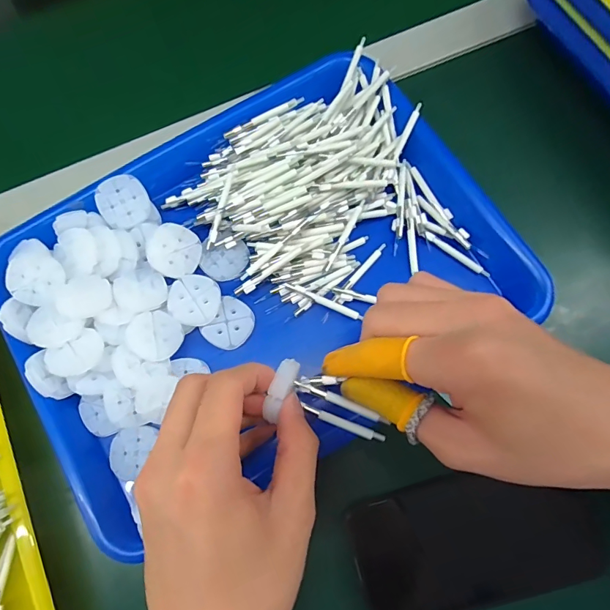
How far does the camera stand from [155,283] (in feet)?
0.917

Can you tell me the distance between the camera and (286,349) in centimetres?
29.1

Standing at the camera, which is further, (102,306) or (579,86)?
(579,86)

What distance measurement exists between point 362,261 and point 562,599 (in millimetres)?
256

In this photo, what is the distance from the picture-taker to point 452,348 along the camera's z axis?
0.174 m

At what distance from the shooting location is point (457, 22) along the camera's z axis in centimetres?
42.6

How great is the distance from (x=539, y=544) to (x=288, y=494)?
327 mm

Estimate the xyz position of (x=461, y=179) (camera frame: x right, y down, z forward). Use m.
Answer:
(0.106, -0.085, 0.313)

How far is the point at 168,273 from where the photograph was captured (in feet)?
0.927

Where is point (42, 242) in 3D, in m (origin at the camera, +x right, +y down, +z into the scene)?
(-0.188, -0.043, 0.280)

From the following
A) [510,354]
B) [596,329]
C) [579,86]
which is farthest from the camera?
[579,86]

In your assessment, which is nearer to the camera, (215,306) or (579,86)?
(215,306)

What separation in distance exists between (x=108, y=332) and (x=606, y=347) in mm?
338

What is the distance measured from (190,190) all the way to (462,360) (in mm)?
232

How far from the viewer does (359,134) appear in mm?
324

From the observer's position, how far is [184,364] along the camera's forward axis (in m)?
0.271

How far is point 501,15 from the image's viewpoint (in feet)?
1.324

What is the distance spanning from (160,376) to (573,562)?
0.388 metres

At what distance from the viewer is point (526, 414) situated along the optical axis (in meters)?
0.166

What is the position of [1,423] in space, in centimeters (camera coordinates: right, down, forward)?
(-20.1, 7.9, 24.8)

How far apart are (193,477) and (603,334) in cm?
29.5

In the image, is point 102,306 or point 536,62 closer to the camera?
point 102,306

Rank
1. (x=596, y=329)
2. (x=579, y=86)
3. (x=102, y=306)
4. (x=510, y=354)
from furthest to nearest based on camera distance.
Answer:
(x=579, y=86), (x=596, y=329), (x=102, y=306), (x=510, y=354)
